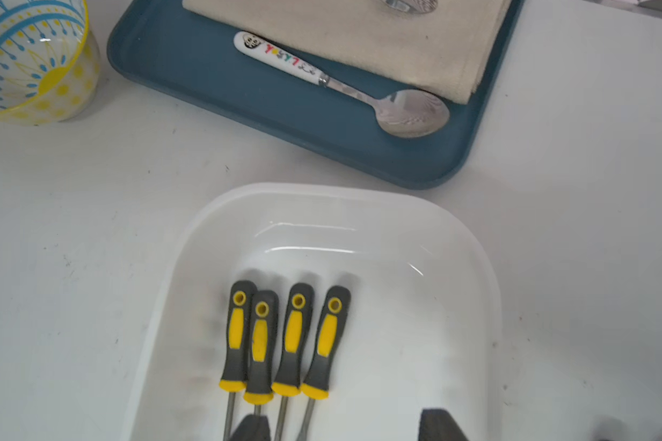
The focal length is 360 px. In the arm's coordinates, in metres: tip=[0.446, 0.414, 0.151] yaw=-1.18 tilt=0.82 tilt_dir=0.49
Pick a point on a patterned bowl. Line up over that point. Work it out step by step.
Patterned bowl: pixel (13, 66)
Spot straight below the gripper: (346, 387)
Error right in the image ≈ -0.297 m
Error up in the image ≈ 0.243 m
Image right, in the arm's axes = (cos(yaw), sin(yaw)) = (cos(-1.18), sin(-1.18)) = (0.381, -0.925)
Image up, in the arm's axes = (-sin(yaw), cos(yaw)) = (0.925, 0.381)
Move = error right × image right + error up × image up = -0.297 × (0.381, -0.925) + 0.243 × (0.925, 0.381) = (0.112, 0.367) m
New position = tip + move = (0.446, 0.414) + (0.112, 0.367) = (0.558, 0.781) m
Length of the move = √(0.112² + 0.367²) = 0.384 m
Lined up before the move (within 0.02 m)? 0.384 ≥ 0.02, so no
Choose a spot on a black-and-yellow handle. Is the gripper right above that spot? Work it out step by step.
Black-and-yellow handle: pixel (335, 303)
Spot straight below the gripper: (346, 387)
Error right in the image ≈ -0.006 m
Error up in the image ≈ 0.046 m
Image right, in the arm's axes = (cos(yaw), sin(yaw)) = (cos(-1.18), sin(-1.18)) = (0.381, -0.925)
Image up, in the arm's axes = (-sin(yaw), cos(yaw)) = (0.925, 0.381)
Move = error right × image right + error up × image up = -0.006 × (0.381, -0.925) + 0.046 × (0.925, 0.381) = (0.040, 0.023) m
New position = tip + move = (0.446, 0.414) + (0.040, 0.023) = (0.486, 0.437) m
Length of the move = √(0.040² + 0.023²) = 0.046 m
Lined up (within 0.02 m)? 0.046 ≥ 0.02, so no
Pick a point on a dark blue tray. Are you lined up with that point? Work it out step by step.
Dark blue tray: pixel (171, 50)
Spot straight below the gripper: (346, 387)
Error right in the image ≈ -0.149 m
Error up in the image ≈ 0.251 m
Image right, in the arm's axes = (cos(yaw), sin(yaw)) = (cos(-1.18), sin(-1.18)) = (0.381, -0.925)
Image up, in the arm's axes = (-sin(yaw), cos(yaw)) = (0.925, 0.381)
Move = error right × image right + error up × image up = -0.149 × (0.381, -0.925) + 0.251 × (0.925, 0.381) = (0.175, 0.233) m
New position = tip + move = (0.446, 0.414) + (0.175, 0.233) = (0.621, 0.647) m
Length of the move = √(0.175² + 0.233²) = 0.291 m
Lined up (within 0.02 m)? 0.291 ≥ 0.02, so no
